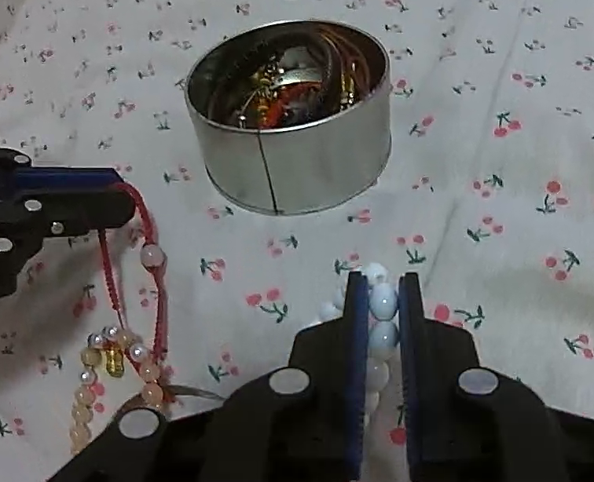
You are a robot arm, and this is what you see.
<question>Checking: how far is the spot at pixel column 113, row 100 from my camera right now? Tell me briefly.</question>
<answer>I'd say 290 mm.</answer>
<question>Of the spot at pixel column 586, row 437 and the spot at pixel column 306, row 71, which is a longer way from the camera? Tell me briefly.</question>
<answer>I think the spot at pixel column 306, row 71.</answer>
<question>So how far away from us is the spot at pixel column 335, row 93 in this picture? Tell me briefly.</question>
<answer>It's 215 mm away.</answer>
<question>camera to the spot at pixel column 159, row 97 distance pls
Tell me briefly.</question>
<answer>It's about 283 mm away.</answer>
